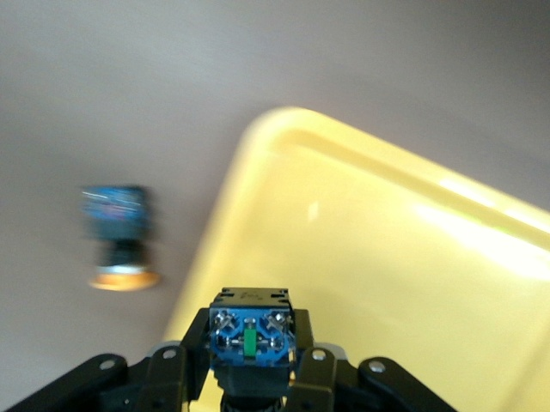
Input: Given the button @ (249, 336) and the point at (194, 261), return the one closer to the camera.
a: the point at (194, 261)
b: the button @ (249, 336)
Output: b
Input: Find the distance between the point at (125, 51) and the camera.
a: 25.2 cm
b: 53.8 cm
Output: a
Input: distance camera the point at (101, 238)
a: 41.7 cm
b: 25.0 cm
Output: b
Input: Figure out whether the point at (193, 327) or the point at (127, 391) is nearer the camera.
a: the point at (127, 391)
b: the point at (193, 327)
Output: a
